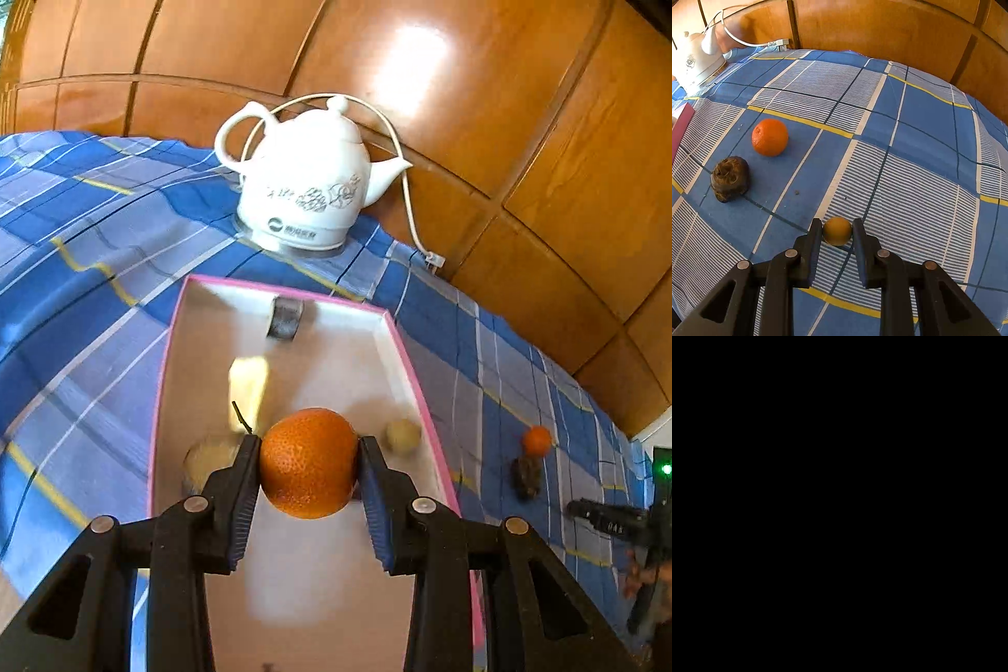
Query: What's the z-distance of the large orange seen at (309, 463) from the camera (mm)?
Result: About 92 millimetres.
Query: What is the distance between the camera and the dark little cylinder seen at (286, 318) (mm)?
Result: About 243 millimetres.
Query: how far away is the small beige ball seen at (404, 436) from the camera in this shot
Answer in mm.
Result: About 220 millimetres.
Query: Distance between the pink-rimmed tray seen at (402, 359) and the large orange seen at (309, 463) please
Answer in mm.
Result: About 187 millimetres.
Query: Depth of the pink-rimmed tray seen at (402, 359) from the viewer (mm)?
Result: About 267 millimetres.
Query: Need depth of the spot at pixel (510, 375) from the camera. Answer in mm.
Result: About 407 millimetres.
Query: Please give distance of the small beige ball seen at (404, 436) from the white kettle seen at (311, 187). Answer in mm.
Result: About 258 millimetres.
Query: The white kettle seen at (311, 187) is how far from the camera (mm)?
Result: About 310 millimetres.
